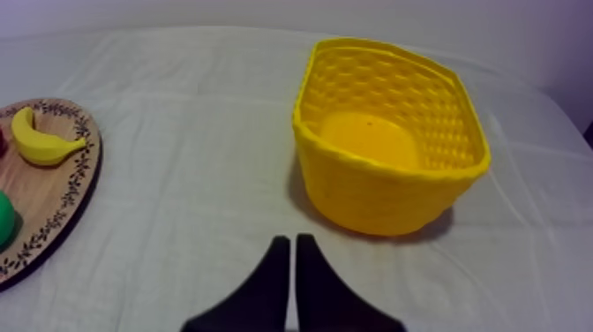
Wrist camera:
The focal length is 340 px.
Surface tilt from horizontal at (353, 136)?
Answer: 1 degree
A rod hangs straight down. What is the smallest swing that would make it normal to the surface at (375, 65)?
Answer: 85 degrees
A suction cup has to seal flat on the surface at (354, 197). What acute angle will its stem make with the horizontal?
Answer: 7 degrees
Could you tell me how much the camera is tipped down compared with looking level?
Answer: 46 degrees
